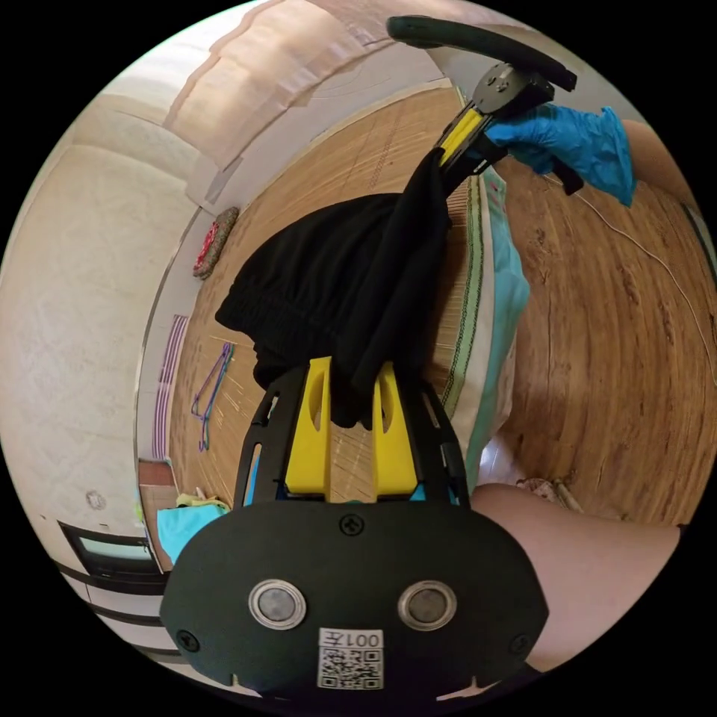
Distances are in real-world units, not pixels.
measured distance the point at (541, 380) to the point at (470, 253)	60.7cm.
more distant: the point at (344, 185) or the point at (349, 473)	The point at (344, 185).
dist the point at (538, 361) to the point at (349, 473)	70.3cm.
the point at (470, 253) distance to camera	19.8cm.
